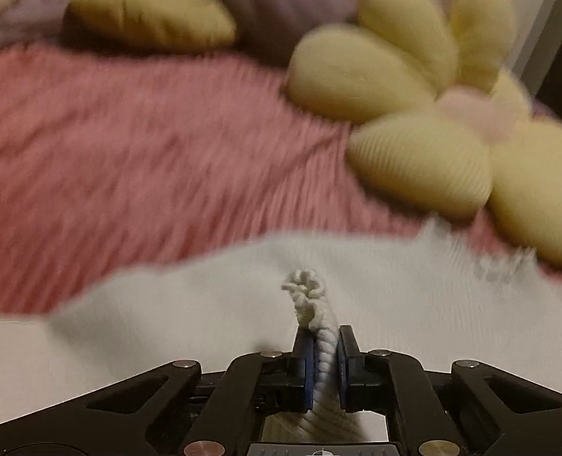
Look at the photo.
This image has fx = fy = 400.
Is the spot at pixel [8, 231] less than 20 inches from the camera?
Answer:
Yes
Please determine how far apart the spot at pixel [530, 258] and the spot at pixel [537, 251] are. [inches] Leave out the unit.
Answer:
1.3
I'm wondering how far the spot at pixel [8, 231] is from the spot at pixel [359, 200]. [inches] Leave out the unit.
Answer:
11.7
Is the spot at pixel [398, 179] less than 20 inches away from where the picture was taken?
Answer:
Yes
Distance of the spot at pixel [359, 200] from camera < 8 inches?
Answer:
No
